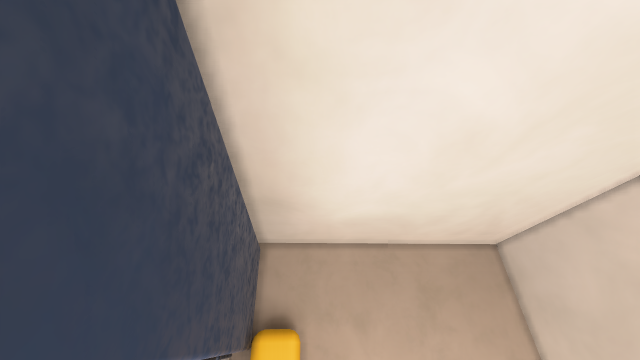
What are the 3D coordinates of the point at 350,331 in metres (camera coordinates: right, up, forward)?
(0.148, -0.733, 1.238)

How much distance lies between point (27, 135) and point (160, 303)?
27.3 cm

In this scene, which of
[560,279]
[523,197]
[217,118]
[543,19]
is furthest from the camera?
[560,279]

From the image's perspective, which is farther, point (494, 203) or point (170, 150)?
point (494, 203)

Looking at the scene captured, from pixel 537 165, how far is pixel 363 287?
36.82 inches

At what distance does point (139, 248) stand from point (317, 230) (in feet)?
3.350

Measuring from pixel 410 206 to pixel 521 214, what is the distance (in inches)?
22.03

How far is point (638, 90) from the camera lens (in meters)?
0.590

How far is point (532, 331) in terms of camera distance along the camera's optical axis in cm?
130.1

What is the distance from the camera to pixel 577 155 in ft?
2.626

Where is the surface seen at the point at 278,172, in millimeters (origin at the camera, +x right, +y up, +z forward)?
(-136, 25, 840)

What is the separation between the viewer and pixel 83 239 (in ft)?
0.734

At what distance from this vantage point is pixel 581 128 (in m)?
0.695

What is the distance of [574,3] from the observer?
16.98 inches

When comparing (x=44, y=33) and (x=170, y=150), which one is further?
(x=170, y=150)

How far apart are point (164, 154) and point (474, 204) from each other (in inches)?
44.85

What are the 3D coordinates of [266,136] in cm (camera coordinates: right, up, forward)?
(-14.5, 11.8, 69.1)

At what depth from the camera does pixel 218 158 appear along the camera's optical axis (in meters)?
0.601

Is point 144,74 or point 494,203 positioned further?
point 494,203

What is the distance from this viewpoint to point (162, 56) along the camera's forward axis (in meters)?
0.344

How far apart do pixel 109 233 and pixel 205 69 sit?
15.08 inches

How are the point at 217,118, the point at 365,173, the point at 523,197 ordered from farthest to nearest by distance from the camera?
the point at 523,197
the point at 365,173
the point at 217,118

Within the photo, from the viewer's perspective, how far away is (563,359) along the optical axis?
45.23 inches
